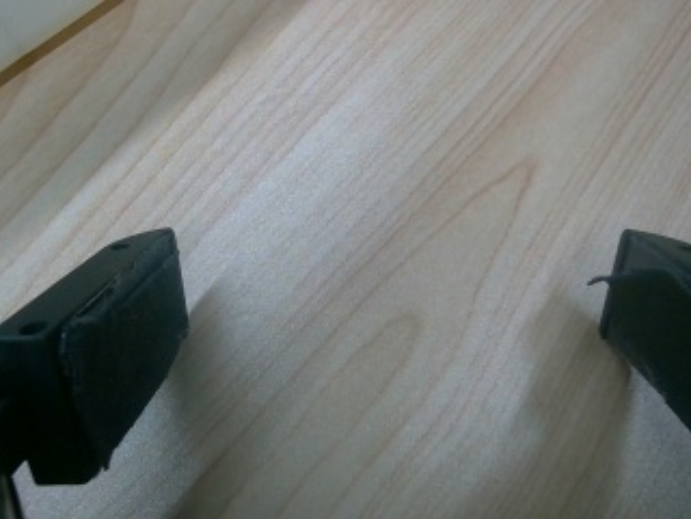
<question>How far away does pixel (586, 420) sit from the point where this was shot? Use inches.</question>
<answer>3.5 inches</answer>
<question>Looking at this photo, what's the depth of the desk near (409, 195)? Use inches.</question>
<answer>4.3 inches</answer>
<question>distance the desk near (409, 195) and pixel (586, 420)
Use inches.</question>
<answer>2.4 inches</answer>
